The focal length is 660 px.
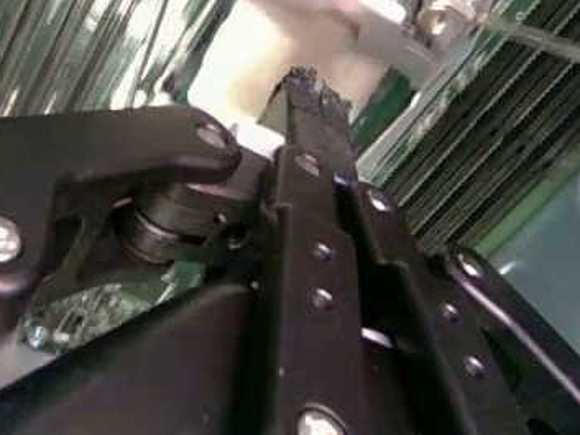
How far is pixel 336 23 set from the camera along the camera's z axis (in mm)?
162

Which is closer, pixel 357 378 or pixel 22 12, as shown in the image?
pixel 357 378

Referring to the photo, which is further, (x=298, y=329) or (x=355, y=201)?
(x=355, y=201)

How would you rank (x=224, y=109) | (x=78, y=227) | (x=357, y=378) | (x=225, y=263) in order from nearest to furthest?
(x=357, y=378)
(x=78, y=227)
(x=225, y=263)
(x=224, y=109)

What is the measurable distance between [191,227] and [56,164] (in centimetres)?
3.0

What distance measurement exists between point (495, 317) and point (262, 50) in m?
0.09

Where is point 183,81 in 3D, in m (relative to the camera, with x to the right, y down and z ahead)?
(-0.029, -0.037, 0.173)

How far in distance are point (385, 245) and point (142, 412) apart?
0.191 ft

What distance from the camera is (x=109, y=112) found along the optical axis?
0.10 meters

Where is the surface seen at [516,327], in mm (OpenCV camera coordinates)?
(37, 18, 112)

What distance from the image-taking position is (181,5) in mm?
163

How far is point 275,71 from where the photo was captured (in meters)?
0.17

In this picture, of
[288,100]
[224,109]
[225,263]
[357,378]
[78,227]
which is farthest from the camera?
[224,109]

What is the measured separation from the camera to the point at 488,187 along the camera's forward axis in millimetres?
199

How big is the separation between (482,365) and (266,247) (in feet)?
0.11

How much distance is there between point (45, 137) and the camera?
0.09m

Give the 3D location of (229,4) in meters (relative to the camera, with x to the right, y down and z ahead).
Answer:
(-0.015, -0.054, 0.162)

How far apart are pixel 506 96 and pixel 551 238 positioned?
47 mm

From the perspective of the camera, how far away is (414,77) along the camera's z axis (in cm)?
17.5

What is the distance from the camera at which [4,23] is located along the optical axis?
0.531ft

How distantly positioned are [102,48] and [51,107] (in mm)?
24

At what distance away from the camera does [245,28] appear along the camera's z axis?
0.530 feet

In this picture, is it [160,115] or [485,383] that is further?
[160,115]
